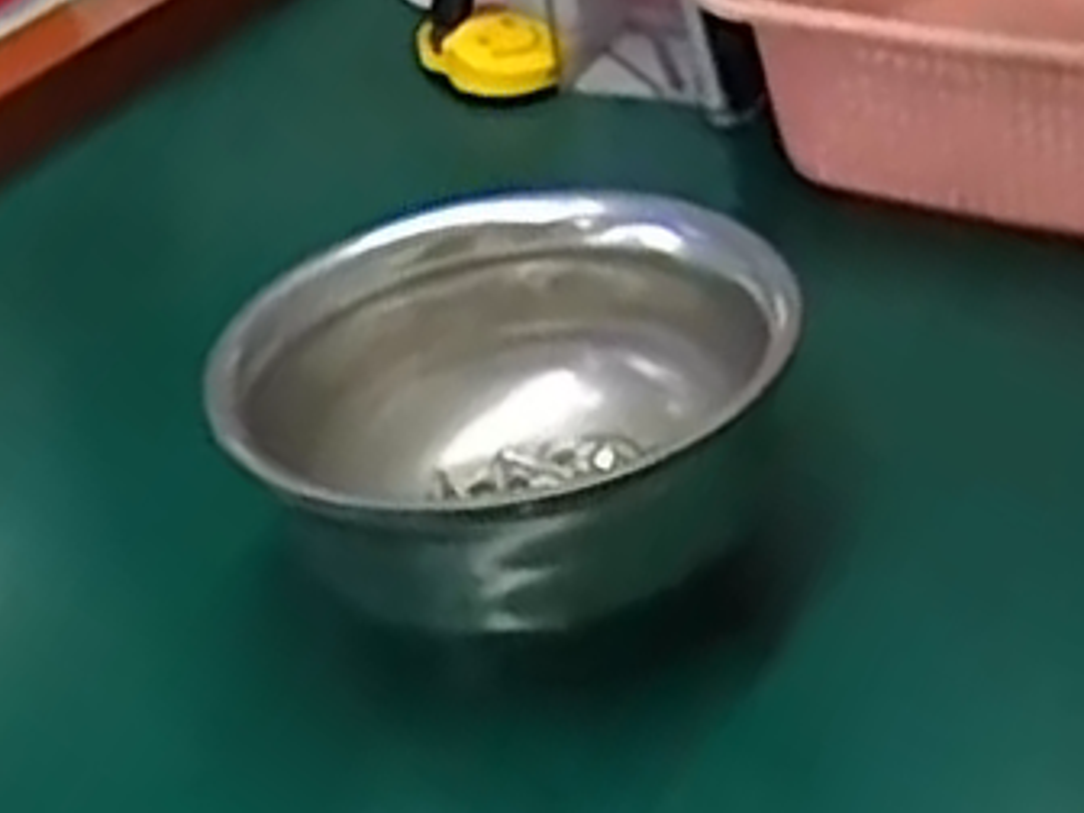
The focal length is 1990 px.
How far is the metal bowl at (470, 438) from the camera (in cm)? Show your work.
Opposite edges: (204, 371), (786, 371)
Real size ≈ 13.2 cm
Size in pixels = 786 − 204 = 582 px
Distance from the camera = focal length × real size ÷ size in pixels = 1990 × 13.2 ÷ 582 = 45.1 cm
